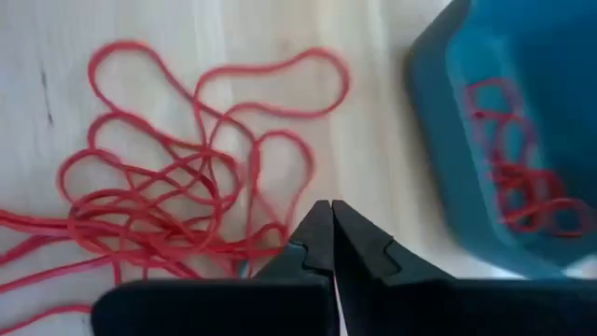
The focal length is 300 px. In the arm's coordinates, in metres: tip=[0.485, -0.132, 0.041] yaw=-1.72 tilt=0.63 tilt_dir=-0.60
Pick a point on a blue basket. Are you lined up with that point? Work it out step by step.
Blue basket: pixel (519, 40)
Where the gripper would land if lowered straight down: (291, 221)
Offset right in the picture ~ 0.145 m
Offset up in the picture ~ 0.115 m
Picture right, in the arm's axes = (cos(yaw), sin(yaw)) = (cos(-1.72), sin(-1.72)) = (-0.149, -0.989)
Picture up, in the arm's axes = (-sin(yaw), cos(yaw)) = (0.989, -0.149)
Move = offset right * picture right + offset up * picture up = 0.145 * (-0.149, -0.989) + 0.115 * (0.989, -0.149) = (0.092, -0.161) m
Target = tip + move = (0.485, -0.132) + (0.092, -0.161) = (0.577, -0.293) m
Length of the move = sqrt(0.092**2 + (-0.161)**2) = 0.185 m
Lined up (within 0.02 m)? 0.185 >= 0.02, so no
